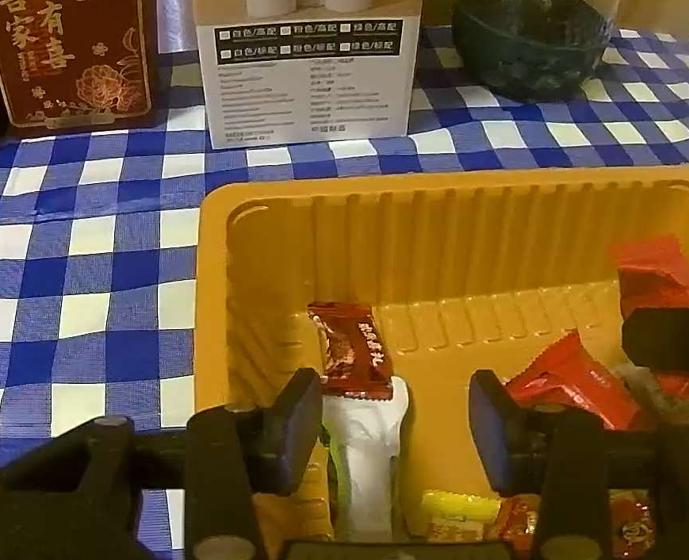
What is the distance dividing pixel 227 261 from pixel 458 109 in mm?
248

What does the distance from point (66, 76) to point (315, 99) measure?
16.6 centimetres

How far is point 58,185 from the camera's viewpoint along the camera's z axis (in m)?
0.342

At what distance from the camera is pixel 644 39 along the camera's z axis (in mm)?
524

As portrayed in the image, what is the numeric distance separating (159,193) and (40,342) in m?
0.119

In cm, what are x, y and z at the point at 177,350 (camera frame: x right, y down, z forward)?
(-8.1, 3.5, 27.8)

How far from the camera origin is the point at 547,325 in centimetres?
29.7

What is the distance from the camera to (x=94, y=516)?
0.215ft

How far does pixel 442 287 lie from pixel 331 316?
0.201ft

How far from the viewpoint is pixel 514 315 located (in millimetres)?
301

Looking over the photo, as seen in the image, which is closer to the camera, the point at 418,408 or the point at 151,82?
the point at 418,408

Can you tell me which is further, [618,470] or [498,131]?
[498,131]

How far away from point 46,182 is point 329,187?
0.203 metres

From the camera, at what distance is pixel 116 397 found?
25.9 cm

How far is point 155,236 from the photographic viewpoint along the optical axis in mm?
323

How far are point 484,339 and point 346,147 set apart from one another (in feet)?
0.535

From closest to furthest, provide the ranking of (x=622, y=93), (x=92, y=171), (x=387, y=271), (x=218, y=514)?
(x=218, y=514)
(x=387, y=271)
(x=92, y=171)
(x=622, y=93)

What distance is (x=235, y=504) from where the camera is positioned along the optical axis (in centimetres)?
7.3

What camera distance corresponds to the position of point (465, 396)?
27.0 cm

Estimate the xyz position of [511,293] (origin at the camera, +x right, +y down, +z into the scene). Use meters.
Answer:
(0.089, 0.008, 0.310)

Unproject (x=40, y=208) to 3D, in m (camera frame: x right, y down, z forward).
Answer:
(-0.189, -0.041, 0.329)

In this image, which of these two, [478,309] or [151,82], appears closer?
[478,309]

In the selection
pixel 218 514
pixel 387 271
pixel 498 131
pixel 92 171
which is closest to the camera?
pixel 218 514
